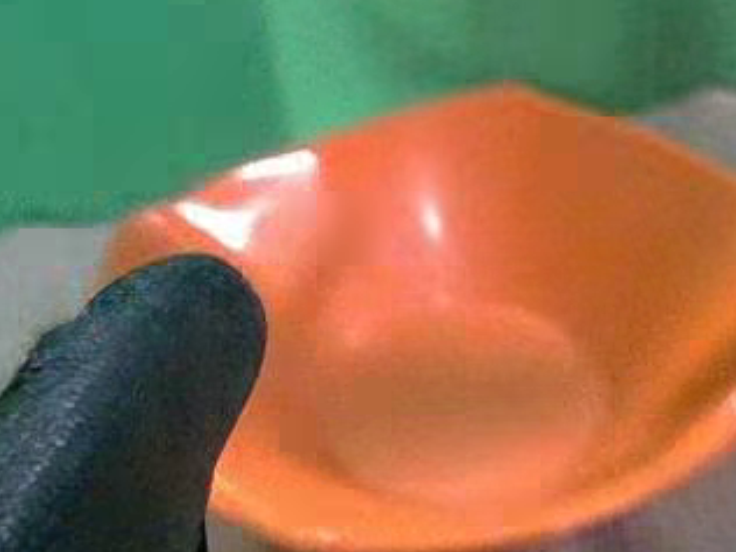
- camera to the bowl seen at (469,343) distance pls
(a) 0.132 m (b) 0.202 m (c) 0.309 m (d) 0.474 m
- c
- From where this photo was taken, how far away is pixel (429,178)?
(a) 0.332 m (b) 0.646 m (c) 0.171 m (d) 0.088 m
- a
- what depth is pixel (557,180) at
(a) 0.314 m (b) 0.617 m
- a
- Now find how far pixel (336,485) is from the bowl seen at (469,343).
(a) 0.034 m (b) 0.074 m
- b
